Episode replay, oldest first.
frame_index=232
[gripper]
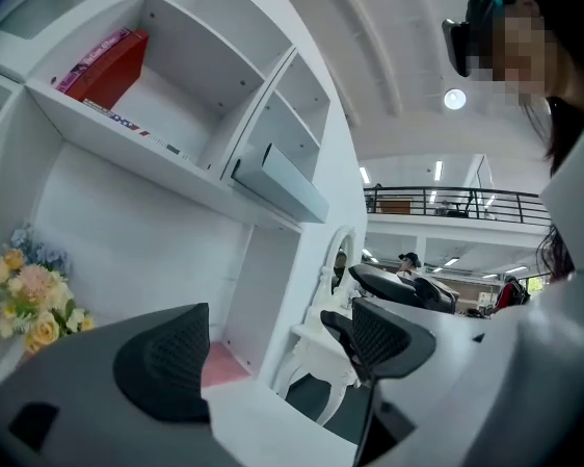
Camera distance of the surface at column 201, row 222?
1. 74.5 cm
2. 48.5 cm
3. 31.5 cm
2
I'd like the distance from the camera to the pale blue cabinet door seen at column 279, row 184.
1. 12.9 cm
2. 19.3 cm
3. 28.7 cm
3
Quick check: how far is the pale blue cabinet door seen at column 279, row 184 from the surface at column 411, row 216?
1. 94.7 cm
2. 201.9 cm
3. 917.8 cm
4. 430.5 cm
4
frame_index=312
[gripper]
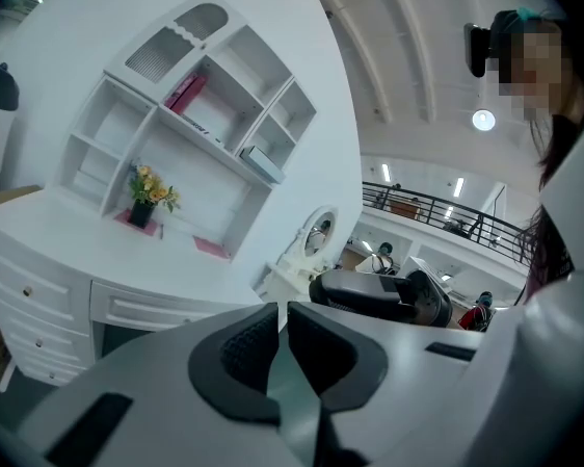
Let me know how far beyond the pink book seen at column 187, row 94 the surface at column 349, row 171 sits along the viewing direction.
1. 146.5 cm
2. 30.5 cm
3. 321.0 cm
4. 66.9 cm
1
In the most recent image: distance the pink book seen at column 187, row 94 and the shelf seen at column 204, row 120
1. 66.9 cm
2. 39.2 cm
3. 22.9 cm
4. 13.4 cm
3
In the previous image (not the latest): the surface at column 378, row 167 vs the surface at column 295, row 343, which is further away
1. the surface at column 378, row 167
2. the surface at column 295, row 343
1
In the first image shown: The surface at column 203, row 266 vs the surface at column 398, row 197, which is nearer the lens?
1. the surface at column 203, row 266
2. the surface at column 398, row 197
1
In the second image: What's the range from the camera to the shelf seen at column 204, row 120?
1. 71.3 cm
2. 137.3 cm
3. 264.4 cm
1
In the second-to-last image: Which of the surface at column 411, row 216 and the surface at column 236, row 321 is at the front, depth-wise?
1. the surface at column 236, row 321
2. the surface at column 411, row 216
1
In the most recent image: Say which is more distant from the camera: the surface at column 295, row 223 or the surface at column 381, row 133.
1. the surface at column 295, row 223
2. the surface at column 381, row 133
2
